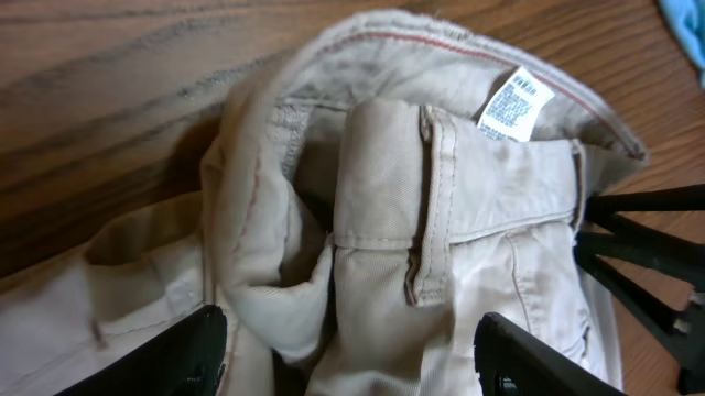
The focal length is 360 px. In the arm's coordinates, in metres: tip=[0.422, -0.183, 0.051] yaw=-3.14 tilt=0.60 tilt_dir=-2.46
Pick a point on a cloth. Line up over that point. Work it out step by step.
Cloth: pixel (376, 226)
Spot straight below the gripper: (350, 325)
Gap right in the picture ≈ 0.008 m
Gap up in the picture ≈ 0.026 m
Picture right, in the arm's axes = (cos(yaw), sin(yaw)) = (cos(-3.14), sin(-3.14)) = (-1.000, -0.002)
Picture up, in the arm's axes = (-sin(yaw), cos(yaw)) = (0.002, -1.000)
Move = gap right × picture right + gap up × picture up = 0.008 × (-1.000, -0.002) + 0.026 × (0.002, -1.000) = (-0.008, -0.026) m
New position = tip + move = (0.422, -0.183) + (-0.008, -0.026) = (0.414, -0.209) m
Length of the move = √((-0.008)² + (-0.026)²) = 0.027 m
Lined up before the move (within 0.02 m)? 0.027 ≥ 0.02, so no
